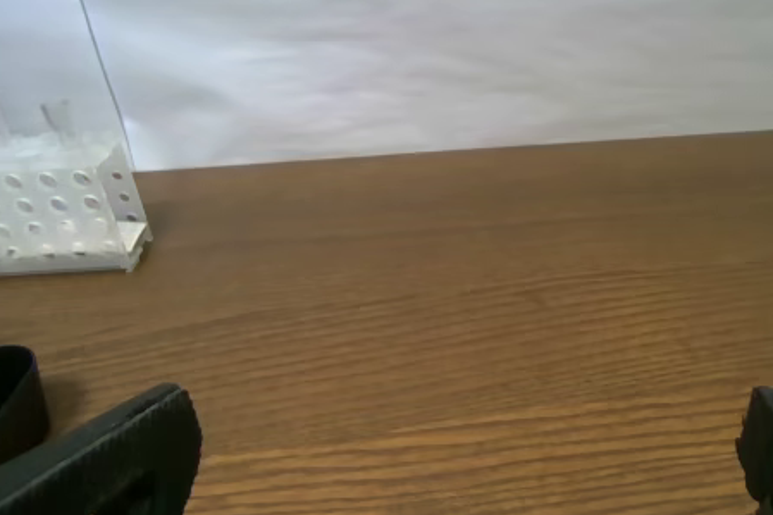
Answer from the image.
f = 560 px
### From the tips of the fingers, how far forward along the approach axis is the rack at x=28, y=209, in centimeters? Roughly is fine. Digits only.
26

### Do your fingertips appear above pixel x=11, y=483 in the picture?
yes

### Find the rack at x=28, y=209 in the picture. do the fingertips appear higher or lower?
lower

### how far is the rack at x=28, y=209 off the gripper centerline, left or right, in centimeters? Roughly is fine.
left 34

